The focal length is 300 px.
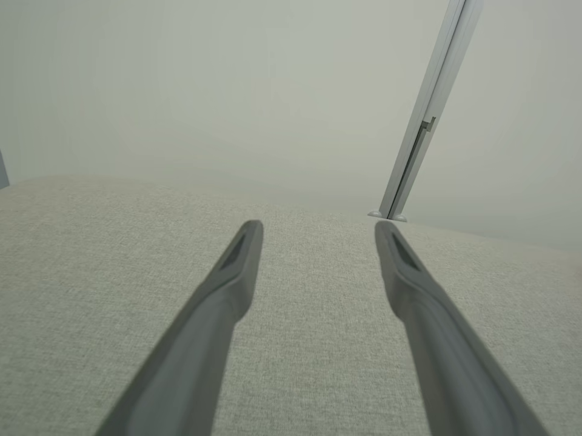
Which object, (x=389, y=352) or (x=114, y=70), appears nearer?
(x=389, y=352)

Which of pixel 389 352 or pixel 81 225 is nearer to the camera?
pixel 389 352

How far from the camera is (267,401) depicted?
19.5 centimetres

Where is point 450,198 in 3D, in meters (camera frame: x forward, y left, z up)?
(0.733, -0.417, 0.050)

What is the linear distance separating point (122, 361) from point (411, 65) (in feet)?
2.224

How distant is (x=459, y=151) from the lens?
2.203 ft

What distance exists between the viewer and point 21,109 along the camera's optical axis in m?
0.725

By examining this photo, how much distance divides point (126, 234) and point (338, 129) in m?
0.497

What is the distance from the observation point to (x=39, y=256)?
0.937 ft

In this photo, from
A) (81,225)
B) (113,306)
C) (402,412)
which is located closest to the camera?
(402,412)

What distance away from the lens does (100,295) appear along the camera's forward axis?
253mm

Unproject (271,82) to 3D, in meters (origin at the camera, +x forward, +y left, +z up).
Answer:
(0.642, 0.040, 0.295)

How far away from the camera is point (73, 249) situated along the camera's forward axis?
0.298 meters

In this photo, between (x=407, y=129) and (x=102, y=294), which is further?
(x=407, y=129)

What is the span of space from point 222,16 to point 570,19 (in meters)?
0.718

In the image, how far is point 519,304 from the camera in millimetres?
303

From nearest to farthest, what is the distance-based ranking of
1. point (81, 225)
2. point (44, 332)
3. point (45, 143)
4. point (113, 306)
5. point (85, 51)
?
point (44, 332) → point (113, 306) → point (81, 225) → point (85, 51) → point (45, 143)

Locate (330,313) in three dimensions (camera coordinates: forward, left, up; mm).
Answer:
(261, -35, -83)

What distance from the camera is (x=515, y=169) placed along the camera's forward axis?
26.65 inches

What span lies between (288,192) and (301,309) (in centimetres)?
52.0

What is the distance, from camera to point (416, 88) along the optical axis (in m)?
0.613

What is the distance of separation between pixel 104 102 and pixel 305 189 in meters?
0.495

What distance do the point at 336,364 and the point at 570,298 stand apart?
0.336 m
